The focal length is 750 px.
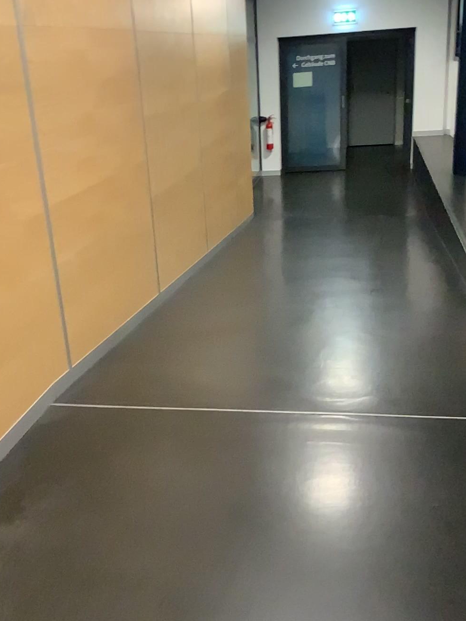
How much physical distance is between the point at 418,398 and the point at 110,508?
141 cm

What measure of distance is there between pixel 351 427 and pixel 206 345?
1.24 meters

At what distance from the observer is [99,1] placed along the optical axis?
4.03m

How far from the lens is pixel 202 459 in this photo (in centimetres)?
279

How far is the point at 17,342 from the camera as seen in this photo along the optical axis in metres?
3.05

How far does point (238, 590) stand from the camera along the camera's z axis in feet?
6.80

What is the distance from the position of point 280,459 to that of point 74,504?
2.49 feet

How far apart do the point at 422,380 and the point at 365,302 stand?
1278mm

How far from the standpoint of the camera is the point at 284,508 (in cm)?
245

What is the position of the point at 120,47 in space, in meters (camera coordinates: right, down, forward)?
(-0.66, -1.55, 4.49)

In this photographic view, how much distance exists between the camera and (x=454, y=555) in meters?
2.17

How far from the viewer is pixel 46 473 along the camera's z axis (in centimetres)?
273

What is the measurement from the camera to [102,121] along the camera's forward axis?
415 cm

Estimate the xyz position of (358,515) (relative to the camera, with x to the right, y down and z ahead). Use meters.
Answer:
(0.40, 0.65, 2.38)

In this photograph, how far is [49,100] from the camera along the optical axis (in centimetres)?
336

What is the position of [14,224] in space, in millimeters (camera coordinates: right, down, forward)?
(-878, -344, 3017)

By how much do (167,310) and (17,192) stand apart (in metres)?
1.83

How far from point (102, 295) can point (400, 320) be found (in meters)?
1.65
